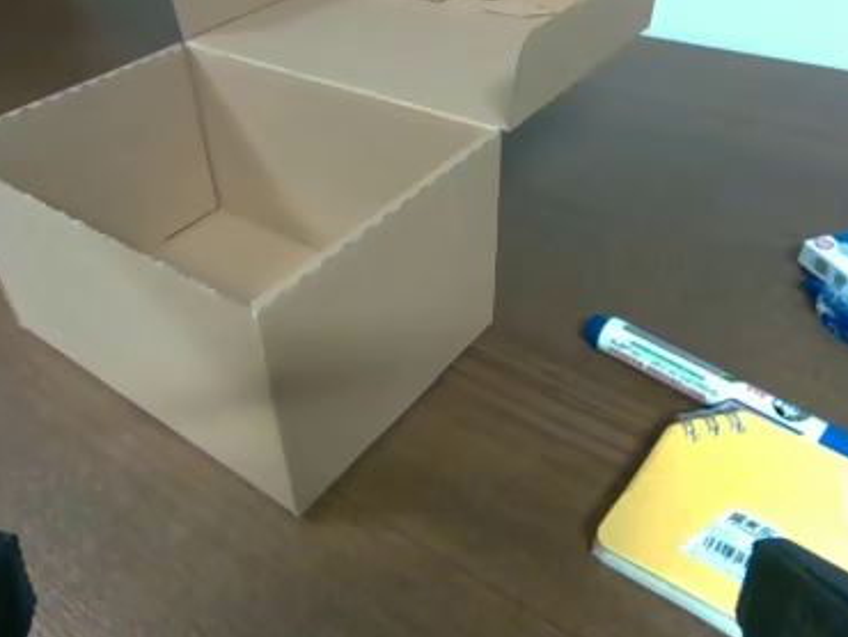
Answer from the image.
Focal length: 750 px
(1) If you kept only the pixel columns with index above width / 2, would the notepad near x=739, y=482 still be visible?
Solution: yes
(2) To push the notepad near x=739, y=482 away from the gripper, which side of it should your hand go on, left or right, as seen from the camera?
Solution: left
